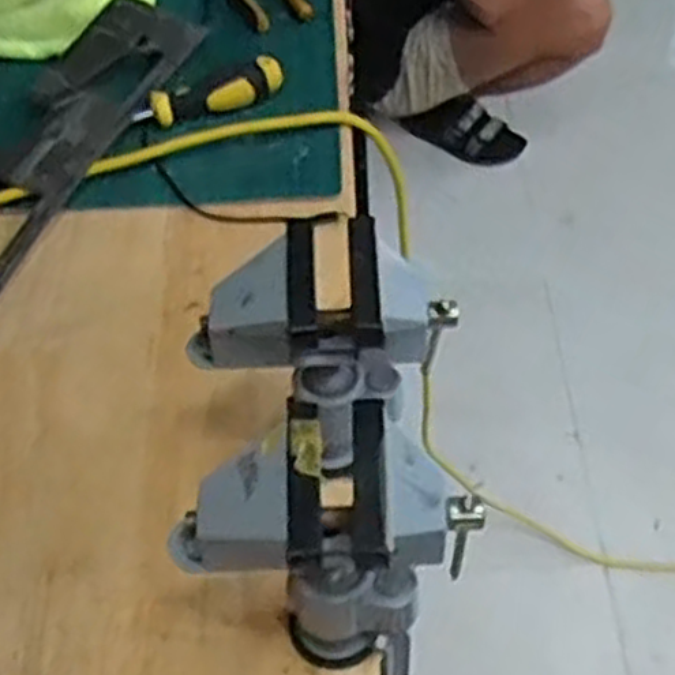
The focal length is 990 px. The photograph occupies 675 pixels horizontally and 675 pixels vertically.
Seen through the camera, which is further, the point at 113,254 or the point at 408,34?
the point at 408,34

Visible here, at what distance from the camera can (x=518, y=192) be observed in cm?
208.0

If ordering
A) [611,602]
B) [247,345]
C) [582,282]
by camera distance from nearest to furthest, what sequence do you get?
[247,345], [611,602], [582,282]

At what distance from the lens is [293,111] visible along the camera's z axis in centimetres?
82.6

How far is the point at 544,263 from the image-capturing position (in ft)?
6.052

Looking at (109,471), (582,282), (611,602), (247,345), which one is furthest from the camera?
(582,282)

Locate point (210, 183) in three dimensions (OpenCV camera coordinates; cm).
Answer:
(-10.0, -12.1, 78.3)

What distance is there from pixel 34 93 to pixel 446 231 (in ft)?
3.825

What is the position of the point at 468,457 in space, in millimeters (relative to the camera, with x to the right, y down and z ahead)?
(210, 193, 1574)

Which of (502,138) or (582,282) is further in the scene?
(502,138)

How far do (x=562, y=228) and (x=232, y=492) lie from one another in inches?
63.35

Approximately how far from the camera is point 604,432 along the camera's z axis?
166.5 cm

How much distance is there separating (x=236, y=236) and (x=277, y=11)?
29.5 cm

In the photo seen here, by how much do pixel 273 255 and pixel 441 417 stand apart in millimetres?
1108

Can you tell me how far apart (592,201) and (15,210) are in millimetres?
1500

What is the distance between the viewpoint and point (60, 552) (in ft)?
1.881

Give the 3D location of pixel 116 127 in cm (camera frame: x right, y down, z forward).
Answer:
(-17.7, -16.8, 80.1)

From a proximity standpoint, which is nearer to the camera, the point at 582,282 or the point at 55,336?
the point at 55,336

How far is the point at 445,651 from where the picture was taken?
1339mm

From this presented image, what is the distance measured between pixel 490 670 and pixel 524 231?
897 millimetres

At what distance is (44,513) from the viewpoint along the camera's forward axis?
59.4 cm

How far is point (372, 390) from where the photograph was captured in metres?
0.567

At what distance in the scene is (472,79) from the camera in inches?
77.31
